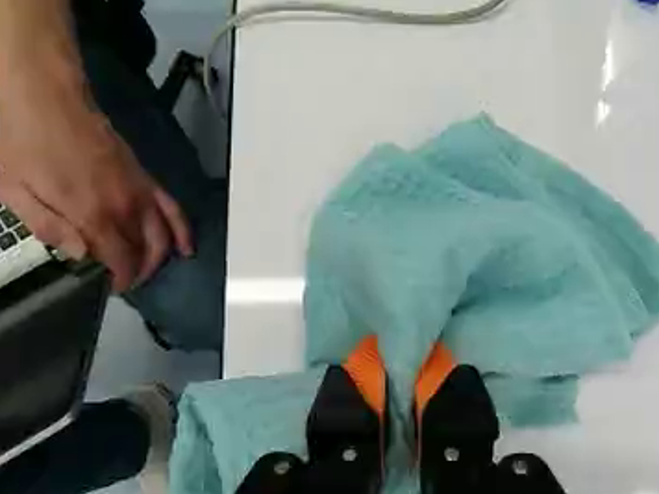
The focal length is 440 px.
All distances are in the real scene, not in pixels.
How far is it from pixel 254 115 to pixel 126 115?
0.838 feet

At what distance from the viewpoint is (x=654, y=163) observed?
0.690 ft

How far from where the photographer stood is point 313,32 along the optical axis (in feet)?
0.85

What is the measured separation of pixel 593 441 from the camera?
18.4 centimetres

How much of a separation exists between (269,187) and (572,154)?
0.523 feet

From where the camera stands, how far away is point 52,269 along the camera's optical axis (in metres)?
0.41

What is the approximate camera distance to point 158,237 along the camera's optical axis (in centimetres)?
36.8

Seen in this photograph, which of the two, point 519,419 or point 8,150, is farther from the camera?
point 8,150

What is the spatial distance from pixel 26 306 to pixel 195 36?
95.8 centimetres

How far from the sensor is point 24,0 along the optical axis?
333 millimetres

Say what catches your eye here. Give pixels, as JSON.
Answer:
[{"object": "towel", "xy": [471, 234]}]

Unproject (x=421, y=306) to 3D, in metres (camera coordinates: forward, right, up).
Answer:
(0.144, 0.031, -0.020)

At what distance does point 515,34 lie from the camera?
239 mm

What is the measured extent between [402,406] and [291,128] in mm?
168

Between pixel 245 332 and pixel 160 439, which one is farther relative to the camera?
pixel 160 439

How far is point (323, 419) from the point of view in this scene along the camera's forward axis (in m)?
0.11

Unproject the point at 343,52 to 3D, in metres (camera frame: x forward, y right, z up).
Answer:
(0.252, 0.009, 0.106)

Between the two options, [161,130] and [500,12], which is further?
[161,130]
